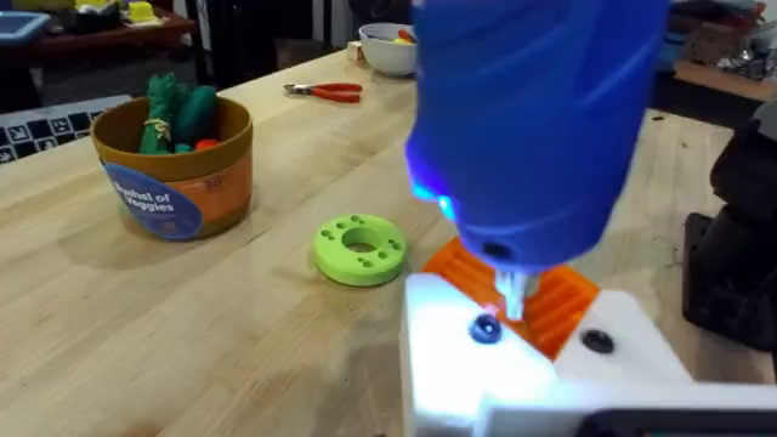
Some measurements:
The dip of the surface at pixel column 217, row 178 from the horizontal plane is 85°.
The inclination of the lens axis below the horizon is 36°.
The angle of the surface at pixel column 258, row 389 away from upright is 90°.
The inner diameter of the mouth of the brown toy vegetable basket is 125 mm.
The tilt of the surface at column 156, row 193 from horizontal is 86°.
